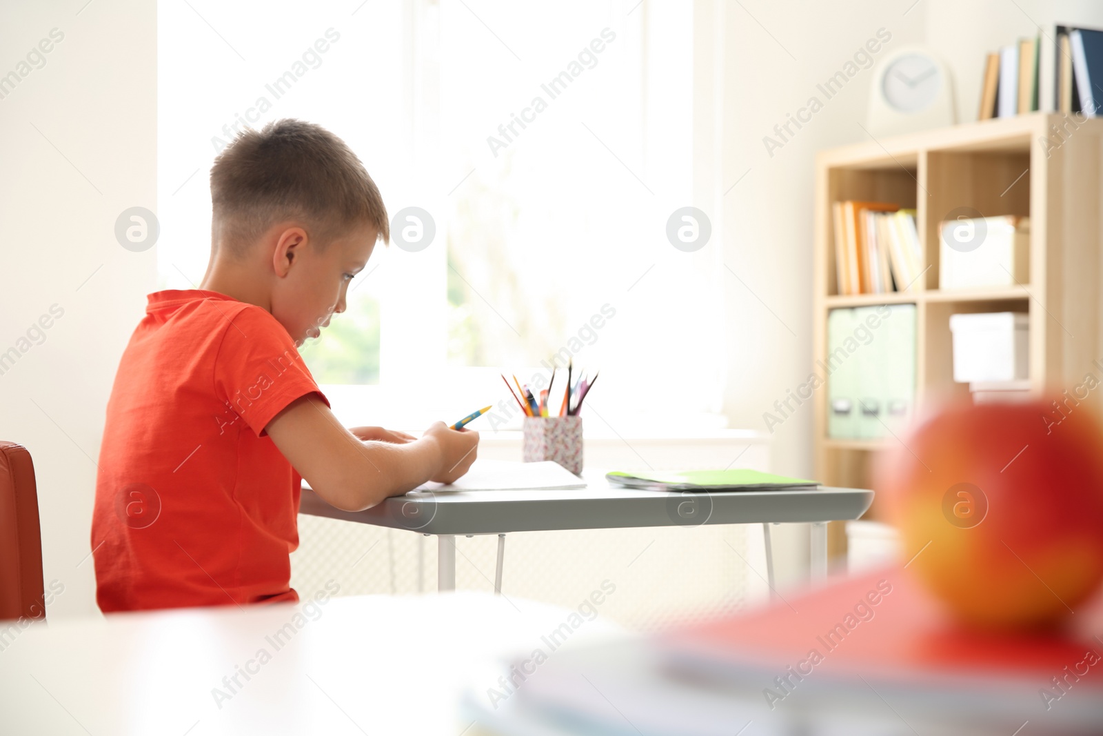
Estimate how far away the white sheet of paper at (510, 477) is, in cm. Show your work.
Endpoints: (414, 489), (585, 484)
Real span ≈ 22.0 cm
Span in pixels = √((585 - 414)² + (489 - 484)²) = 171 px
Focal length ≈ 1030 px
Depth = focal length · real span / span in pixels = 1030 · 22.0 / 171 = 132.5 cm
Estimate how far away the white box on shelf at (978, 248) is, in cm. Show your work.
Endpoints: (939, 252), (1029, 252)
Real span ≈ 22.7 cm
Span in pixels = 1029 - 939 = 90 px
Depth = focal length · real span / span in pixels = 1030 · 22.7 / 90 = 259.8 cm
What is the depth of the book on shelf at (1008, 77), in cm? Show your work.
Endpoints: (1009, 45), (1006, 117)
Real span ≈ 19.1 cm
Span in pixels = √((1009 - 1006)² + (117 - 45)²) = 72 px
Depth = focal length · real span / span in pixels = 1030 · 19.1 / 72 = 273.2 cm
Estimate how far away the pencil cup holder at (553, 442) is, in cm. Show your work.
Endpoints: (523, 446), (583, 446)
Real span ≈ 9.2 cm
Span in pixels = 583 - 523 = 60 px
Depth = focal length · real span / span in pixels = 1030 · 9.2 / 60 = 157.9 cm
